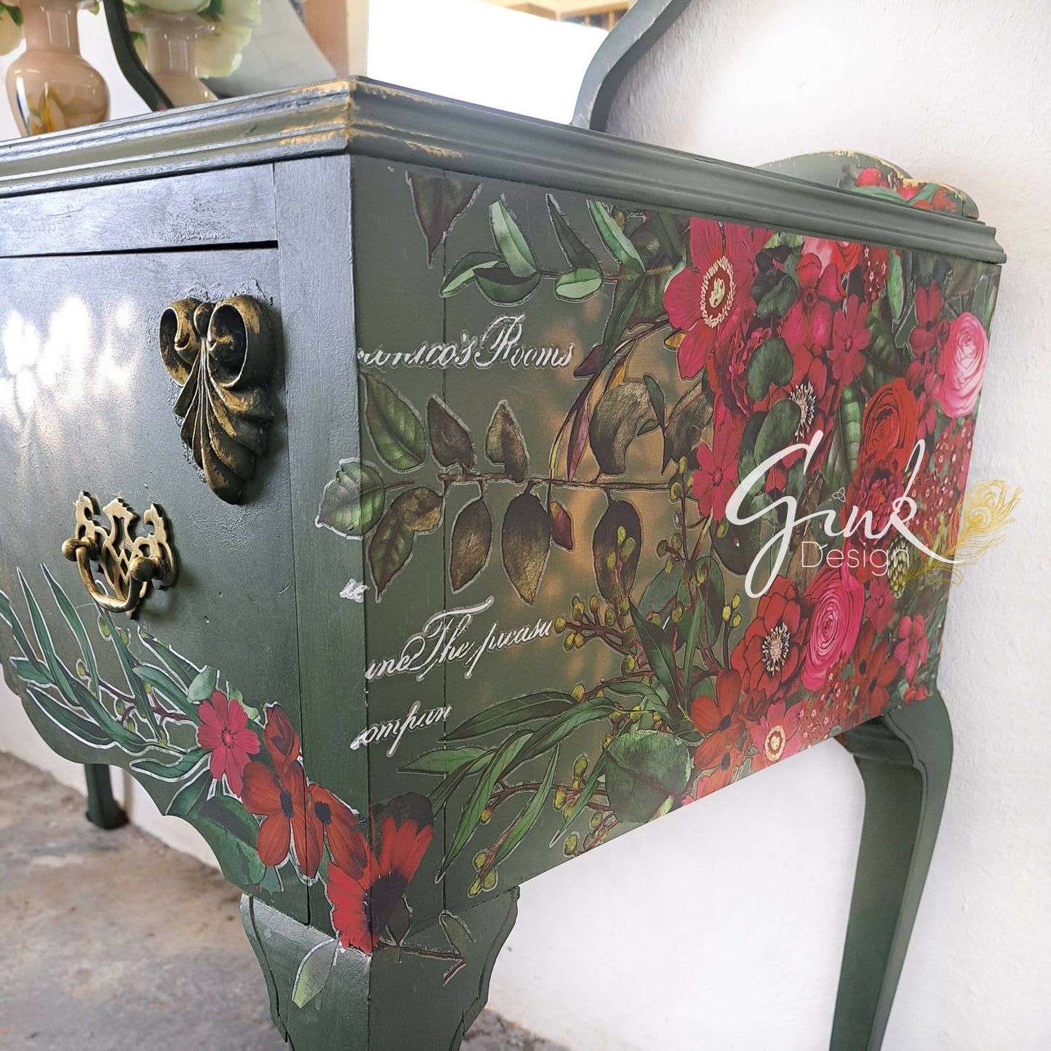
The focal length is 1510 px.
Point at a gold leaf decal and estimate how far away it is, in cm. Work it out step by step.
Position in the image: (222, 386)
Opposite edges: (212, 304), (234, 501)
Size in pixels = √((234 − 212)² + (501 − 304)²) = 198 px
True size ≈ 10.0 cm
Distance = focal length × true size ÷ size in pixels = 1510 × 10.0 ÷ 198 = 76.3 cm
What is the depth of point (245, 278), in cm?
75.7
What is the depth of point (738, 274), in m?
0.884
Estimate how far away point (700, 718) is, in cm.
93.6
